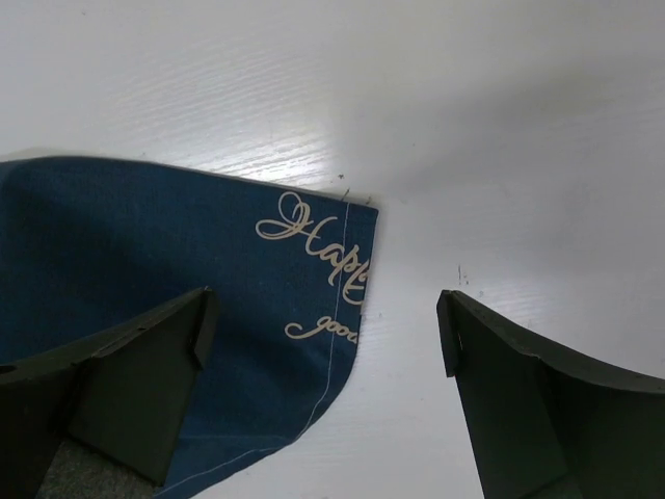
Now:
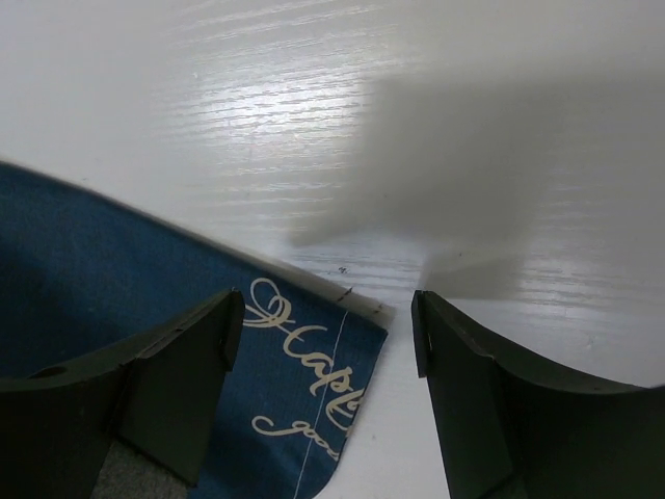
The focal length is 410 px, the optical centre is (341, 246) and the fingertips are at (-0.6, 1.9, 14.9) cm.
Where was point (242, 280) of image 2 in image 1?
[272, 198]
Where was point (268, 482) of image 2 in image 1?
[305, 375]
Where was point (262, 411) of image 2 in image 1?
[292, 317]
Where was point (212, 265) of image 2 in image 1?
[249, 192]
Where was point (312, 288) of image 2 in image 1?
[323, 193]
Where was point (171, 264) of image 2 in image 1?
[216, 201]
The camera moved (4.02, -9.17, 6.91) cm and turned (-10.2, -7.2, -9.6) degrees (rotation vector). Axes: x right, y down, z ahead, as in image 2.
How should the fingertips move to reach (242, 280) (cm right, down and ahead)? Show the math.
In image 1: (272, 198)
Lens distortion: small
With the camera's turn undone = (272, 198) rotated by (10.2, 7.2, 9.6) degrees = (338, 116)
Disparity in y = 116 − 280 = -164 px
Pixels from centre = 116 − 246 = -130 px
Depth = (focal length × move down − pixels from centre × move ahead) ÷ disparity = (410 × (-9.17) − (-130) × 6.91) ÷ (-164) = (-3759.7 − (-898.3)) ÷ (-164) = -2861.4 ÷ (-164) = 17.4 cm
Right of the camera = (x − centre x) × depth ÷ focal length = (242 − 341) × 17.4 ÷ 410 = -4.2 cm
Down from the camera = (y − centre y) × depth ÷ focal length = (280 − 246) × 17.4 ÷ 410 = 1.4 cm
Offset = (right, down, depth) − fingertips = (-4.2, 1.4, 17.4) − (-0.6, 1.9, 14.9) = (-3.6, -0.5, 2.5) cm
Would closing now pinch that exact spot? no
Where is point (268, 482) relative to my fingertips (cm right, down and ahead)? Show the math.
In image 1: (305, 375)
Lens distortion: small
With the camera's turn undone = (305, 375) rotated by (10.2, 7.2, 9.6) degrees = (343, 295)
Disparity in y = 295 − 482 = -187 px
Pixels from centre = 295 − 246 = 49 px
Depth = (focal length × move down − pixels from centre × move ahead) ÷ disparity = (410 × (-9.17) − 49 × 6.91) ÷ (-187) = (-3759.7 − 338.59) ÷ (-187) = -4098.29 ÷ (-187) = 21.9 cm
Right of the camera ≈ -4.0 cm
Down from the camera ≈ 12.8 cm
Offset = (right, down, depth) − fingertips = (-4.0, 12.8, 21.9) − (-0.6, 1.9, 14.9) = (-3.4, 10.9, 7.0) cm
Would closing now pinch that exact spot? no
